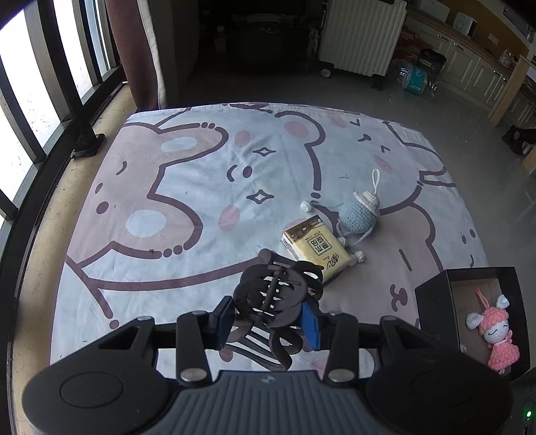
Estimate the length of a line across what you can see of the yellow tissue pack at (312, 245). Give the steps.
Physical span ≈ 7.5 cm
Opposite edges: (296, 225), (335, 274)
Span in the image = √((335 − 296)² + (274 − 225)²) = 63 px
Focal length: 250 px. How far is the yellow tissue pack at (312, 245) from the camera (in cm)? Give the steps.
Depth = focal length × physical span ÷ span in the image = 250 × 7.5 ÷ 63 = 29.8 cm
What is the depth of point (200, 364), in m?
0.066
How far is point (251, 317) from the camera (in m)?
0.149
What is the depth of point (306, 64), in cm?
88.7
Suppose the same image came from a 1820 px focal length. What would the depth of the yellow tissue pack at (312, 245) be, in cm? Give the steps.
Depth = focal length × physical span ÷ span in the image = 1820 × 7.5 ÷ 63 = 216.7 cm
